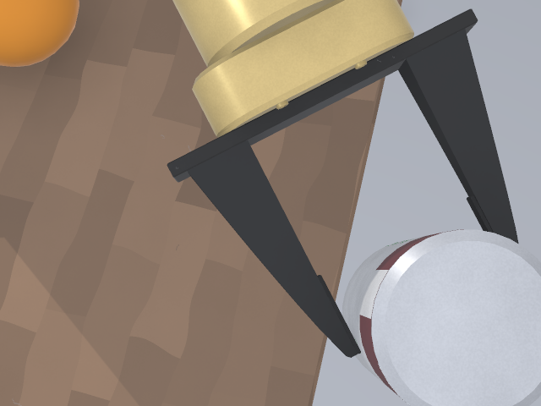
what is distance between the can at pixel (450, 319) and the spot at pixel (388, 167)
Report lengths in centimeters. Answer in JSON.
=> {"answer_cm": 103.1}
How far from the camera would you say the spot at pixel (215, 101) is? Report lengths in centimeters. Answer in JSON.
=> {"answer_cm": 38.7}
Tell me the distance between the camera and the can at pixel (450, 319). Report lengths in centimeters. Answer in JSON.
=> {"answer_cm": 33.6}
